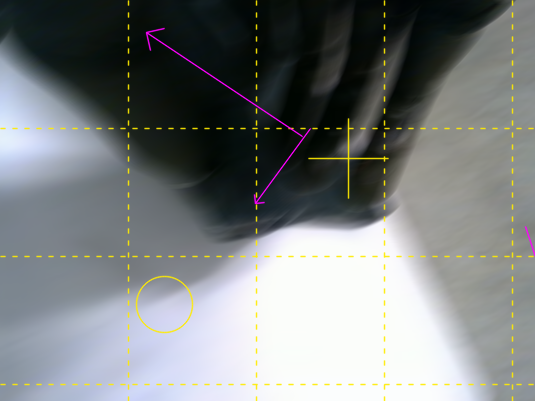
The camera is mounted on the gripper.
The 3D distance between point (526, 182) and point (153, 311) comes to 539 mm.
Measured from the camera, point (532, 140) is 462 mm away.
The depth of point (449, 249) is 540 mm.
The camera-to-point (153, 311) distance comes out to 166 mm.
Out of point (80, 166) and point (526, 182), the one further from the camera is point (526, 182).
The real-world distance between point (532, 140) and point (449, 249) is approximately 199 mm.
